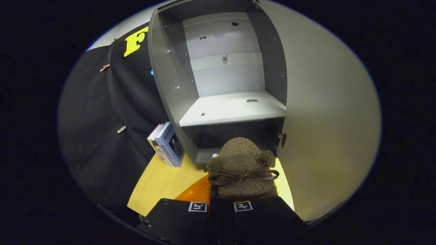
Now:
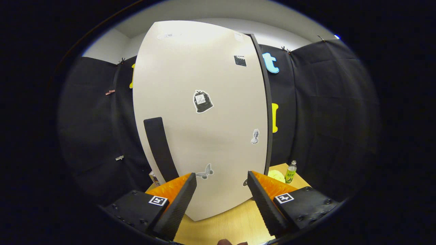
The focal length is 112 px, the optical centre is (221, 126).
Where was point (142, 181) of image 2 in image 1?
[145, 149]
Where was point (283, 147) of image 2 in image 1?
hidden
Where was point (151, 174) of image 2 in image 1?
[150, 137]
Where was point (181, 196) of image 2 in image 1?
on the gripper
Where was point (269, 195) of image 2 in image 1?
on the gripper
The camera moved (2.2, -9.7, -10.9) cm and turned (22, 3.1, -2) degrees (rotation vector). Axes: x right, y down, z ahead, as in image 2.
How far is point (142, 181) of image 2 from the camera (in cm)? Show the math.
Match in image 1: (145, 149)
Lens distortion: too large to triangulate
Depth ≈ 82.1 cm
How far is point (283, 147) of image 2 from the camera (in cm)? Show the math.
Match in image 1: hidden, so can't triangulate
Depth ≈ 109.2 cm
